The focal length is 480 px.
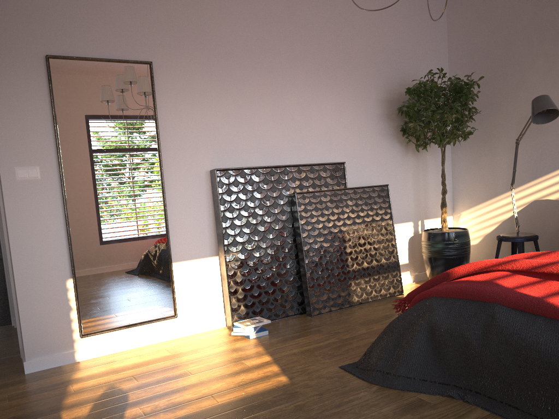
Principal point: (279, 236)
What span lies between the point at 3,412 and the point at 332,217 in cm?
268

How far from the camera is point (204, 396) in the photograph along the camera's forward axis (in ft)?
8.46

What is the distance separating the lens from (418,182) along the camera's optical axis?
4857 mm

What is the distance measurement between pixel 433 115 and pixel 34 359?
3670 millimetres

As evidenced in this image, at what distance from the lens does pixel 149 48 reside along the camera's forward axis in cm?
341

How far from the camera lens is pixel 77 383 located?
289cm

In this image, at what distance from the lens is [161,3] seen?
3.43 m

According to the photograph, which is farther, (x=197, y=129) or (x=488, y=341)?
(x=197, y=129)

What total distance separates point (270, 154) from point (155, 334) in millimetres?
1672

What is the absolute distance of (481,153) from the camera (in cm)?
478

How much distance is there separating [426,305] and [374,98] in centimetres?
252

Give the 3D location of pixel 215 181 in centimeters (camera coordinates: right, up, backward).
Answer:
(-48, 41, -363)

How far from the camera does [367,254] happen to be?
4.25 metres

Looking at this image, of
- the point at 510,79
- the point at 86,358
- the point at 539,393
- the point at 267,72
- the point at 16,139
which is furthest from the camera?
the point at 510,79

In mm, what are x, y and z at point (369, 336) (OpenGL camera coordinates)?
(627, -696, -3356)

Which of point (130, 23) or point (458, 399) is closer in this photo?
point (458, 399)

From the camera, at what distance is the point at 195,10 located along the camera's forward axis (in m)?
3.56

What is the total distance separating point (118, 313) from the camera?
339cm

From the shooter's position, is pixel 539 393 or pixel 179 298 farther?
pixel 179 298

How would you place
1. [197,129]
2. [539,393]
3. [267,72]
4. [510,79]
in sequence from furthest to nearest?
[510,79] > [267,72] > [197,129] > [539,393]

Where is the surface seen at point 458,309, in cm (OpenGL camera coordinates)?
(90, -37, -242)

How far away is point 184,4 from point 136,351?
2.52 meters

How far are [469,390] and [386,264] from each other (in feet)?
6.81
